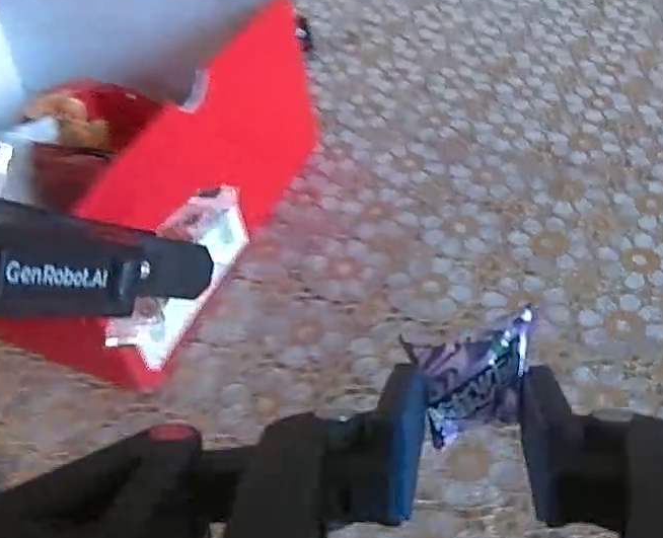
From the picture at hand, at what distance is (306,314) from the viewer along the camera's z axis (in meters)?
0.382

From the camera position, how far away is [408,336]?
0.359 meters

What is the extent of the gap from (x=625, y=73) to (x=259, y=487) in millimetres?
476

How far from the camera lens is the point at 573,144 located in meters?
0.438

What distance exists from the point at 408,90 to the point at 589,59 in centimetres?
13.3

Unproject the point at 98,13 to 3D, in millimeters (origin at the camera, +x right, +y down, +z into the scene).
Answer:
(-165, -169, 481)

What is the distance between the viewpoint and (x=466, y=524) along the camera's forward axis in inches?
11.26

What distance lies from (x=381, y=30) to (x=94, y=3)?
226 millimetres

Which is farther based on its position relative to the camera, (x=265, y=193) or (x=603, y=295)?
(x=265, y=193)

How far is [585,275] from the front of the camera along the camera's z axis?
0.364 metres

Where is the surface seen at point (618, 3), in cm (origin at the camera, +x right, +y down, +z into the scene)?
(22.8, -21.5, 55.2)

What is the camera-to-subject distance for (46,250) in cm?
15.9

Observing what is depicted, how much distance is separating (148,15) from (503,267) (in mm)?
279

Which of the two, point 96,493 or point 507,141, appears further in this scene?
point 507,141

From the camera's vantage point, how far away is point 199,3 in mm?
440

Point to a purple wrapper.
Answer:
(476,373)

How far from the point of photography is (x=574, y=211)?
39.7 cm

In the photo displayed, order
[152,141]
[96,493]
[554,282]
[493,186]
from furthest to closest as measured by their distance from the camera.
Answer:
[493,186] → [554,282] → [152,141] → [96,493]
